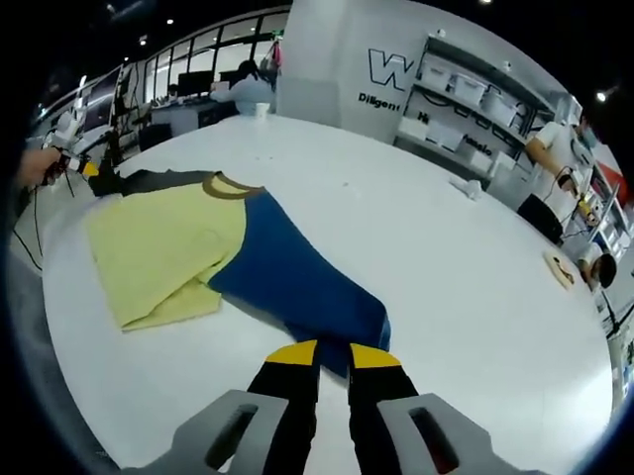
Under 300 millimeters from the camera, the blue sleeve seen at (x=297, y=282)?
Yes.
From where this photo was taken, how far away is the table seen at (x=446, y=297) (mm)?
257 millimeters.
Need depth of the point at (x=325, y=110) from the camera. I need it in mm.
1130 millimeters.
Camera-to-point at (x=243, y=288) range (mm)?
196 millimeters.
